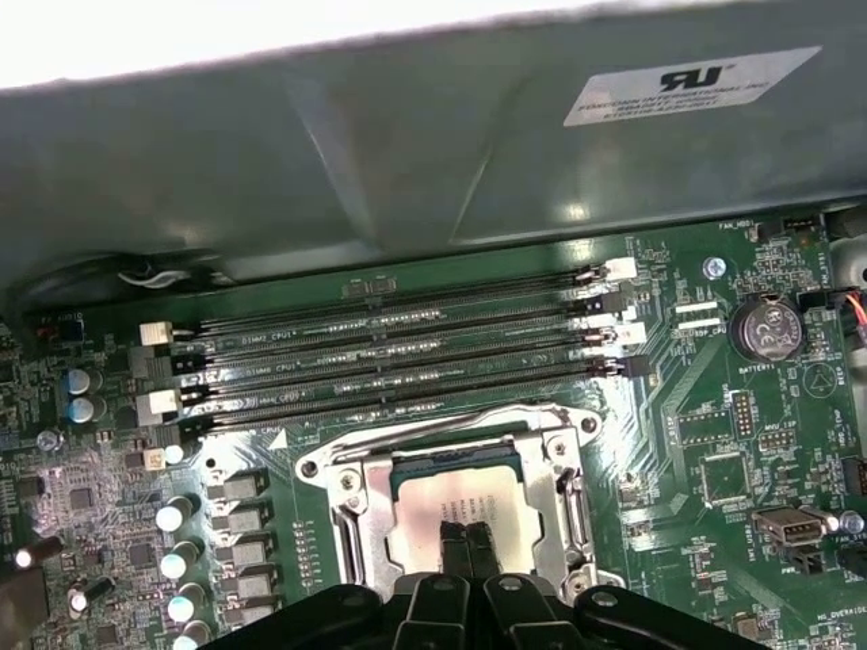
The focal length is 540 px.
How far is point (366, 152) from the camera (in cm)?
8.6
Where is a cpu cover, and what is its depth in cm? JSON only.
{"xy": [359, 520], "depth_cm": 17.1}
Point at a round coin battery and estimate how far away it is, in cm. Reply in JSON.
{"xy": [762, 329], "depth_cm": 17.9}
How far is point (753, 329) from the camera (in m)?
0.179
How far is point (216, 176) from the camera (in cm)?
9.0
